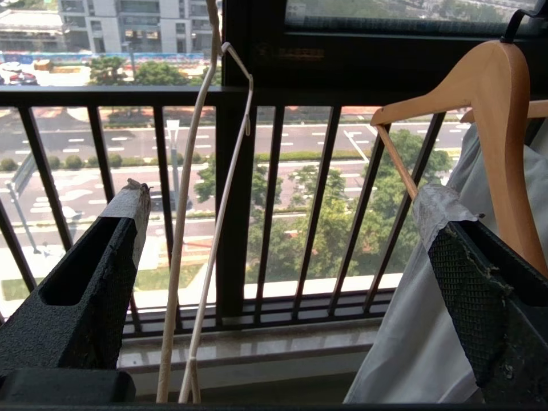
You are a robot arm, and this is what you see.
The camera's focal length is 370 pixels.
Between the surface at x=144, y=314 and the surface at x=493, y=52, the distance is 118 centimetres.
Looking through the camera, the surface at x=144, y=314 is about 118 centimetres away.
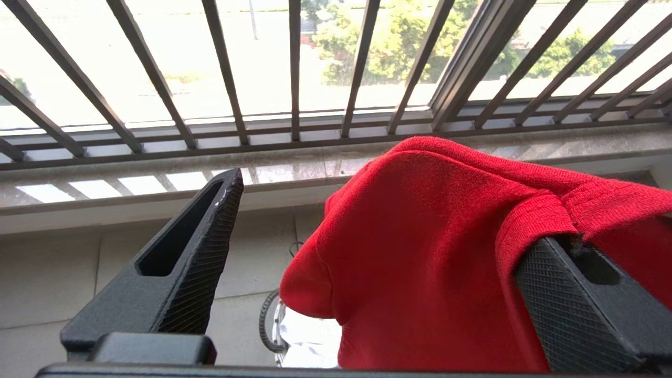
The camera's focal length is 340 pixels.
Between the surface at x=79, y=230 and the surface at x=532, y=133, the distance is 148 centimetres.
Looking through the camera, the surface at x=281, y=339 is about 73 centimetres away.
